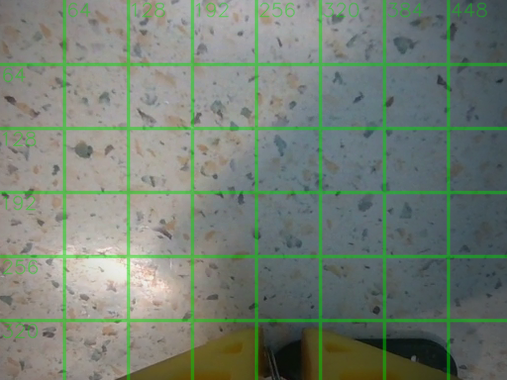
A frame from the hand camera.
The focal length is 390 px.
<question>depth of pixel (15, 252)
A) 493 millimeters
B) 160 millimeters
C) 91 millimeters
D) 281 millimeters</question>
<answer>C)</answer>
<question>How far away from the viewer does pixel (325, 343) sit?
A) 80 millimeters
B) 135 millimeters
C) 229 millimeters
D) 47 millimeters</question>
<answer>A)</answer>
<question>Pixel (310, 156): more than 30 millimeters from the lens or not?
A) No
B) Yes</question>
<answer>B)</answer>
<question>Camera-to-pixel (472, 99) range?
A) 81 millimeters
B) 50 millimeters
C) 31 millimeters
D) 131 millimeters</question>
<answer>A)</answer>
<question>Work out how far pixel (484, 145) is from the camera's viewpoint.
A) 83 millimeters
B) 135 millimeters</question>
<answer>A)</answer>
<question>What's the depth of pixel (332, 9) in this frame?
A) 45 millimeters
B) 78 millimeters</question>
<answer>B)</answer>
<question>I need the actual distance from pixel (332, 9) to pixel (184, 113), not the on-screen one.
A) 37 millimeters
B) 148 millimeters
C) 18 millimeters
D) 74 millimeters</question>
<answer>A)</answer>
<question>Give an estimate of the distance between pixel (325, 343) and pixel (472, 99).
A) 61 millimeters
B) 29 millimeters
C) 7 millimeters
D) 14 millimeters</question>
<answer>A)</answer>
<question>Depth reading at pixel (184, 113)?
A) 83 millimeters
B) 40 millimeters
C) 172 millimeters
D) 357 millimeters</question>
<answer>A)</answer>
